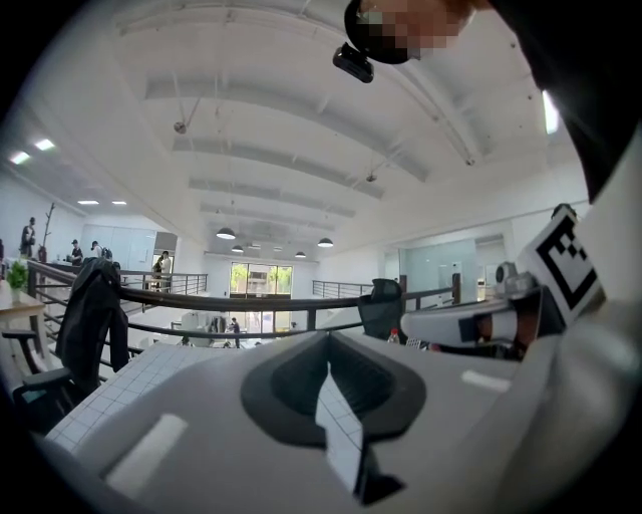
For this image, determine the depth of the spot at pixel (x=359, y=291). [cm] about 455.0 cm
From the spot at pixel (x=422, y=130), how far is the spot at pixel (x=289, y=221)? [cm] about 432.2 cm
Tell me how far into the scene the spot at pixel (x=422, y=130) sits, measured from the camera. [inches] about 69.5 in
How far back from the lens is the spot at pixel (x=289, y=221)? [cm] about 497.7 cm
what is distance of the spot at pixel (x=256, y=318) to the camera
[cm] about 541.5 cm
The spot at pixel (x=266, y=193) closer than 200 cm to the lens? no
